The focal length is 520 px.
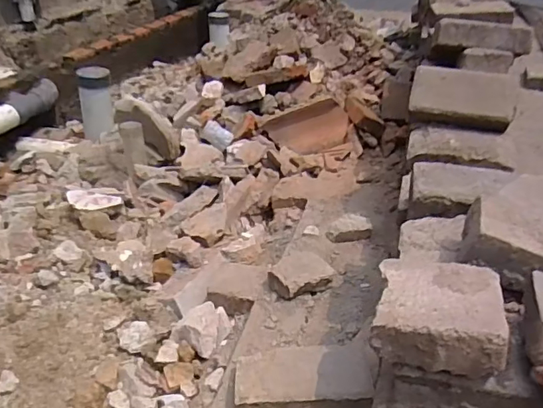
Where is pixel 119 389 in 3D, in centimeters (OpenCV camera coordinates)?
(-27.1, 33.0, 91.9)

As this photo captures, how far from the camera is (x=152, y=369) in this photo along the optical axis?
0.988 meters

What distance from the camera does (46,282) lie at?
119.7cm

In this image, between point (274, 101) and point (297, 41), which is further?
point (297, 41)

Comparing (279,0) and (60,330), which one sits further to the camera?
(279,0)

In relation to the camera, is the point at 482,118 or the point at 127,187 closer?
the point at 482,118

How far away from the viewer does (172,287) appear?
1.149 metres

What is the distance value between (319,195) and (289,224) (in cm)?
12.5

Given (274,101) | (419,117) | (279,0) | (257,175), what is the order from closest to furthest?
(419,117), (257,175), (274,101), (279,0)

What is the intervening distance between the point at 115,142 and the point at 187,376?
37.75 inches

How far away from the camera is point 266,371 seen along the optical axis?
2.660ft

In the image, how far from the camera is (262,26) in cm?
203.6

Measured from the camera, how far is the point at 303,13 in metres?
1.994

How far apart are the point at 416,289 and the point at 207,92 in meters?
1.403

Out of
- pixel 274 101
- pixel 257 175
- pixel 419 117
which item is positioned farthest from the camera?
pixel 274 101

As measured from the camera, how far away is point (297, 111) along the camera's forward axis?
164.7 cm

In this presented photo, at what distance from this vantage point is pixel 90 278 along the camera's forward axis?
3.997 ft

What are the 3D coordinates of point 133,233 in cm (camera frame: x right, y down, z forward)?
(-36.9, 7.9, 138.5)

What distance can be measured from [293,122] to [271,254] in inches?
21.08

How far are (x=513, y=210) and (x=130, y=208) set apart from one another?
110.0 centimetres

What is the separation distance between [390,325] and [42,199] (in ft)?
4.332

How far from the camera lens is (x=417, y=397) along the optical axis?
1.670 ft

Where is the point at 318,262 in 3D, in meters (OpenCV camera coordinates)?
(0.096, 0.118, 1.047)
